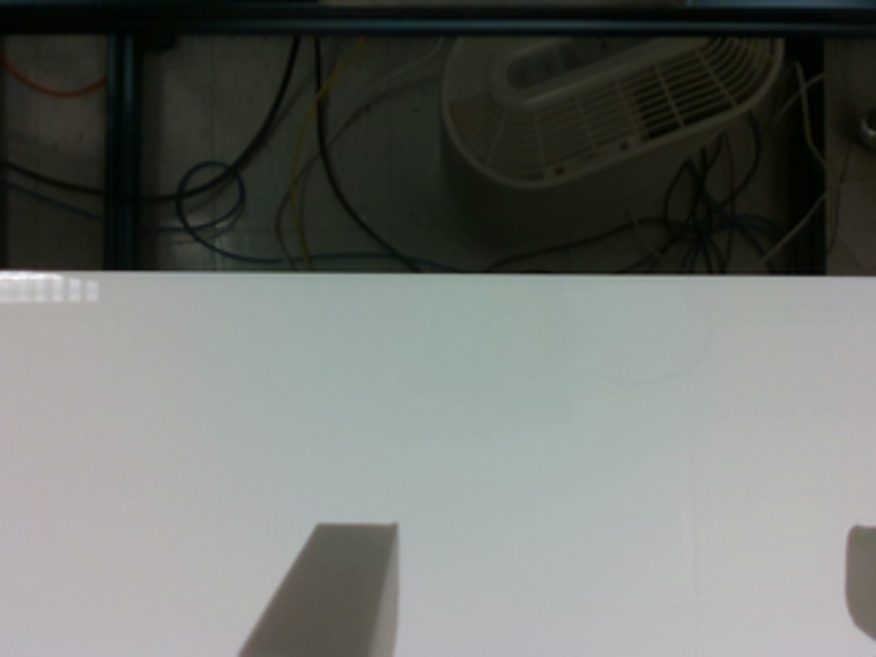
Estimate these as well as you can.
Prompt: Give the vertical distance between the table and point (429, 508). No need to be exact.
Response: 0.00 meters.

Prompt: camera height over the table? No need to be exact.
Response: 0.45 meters.

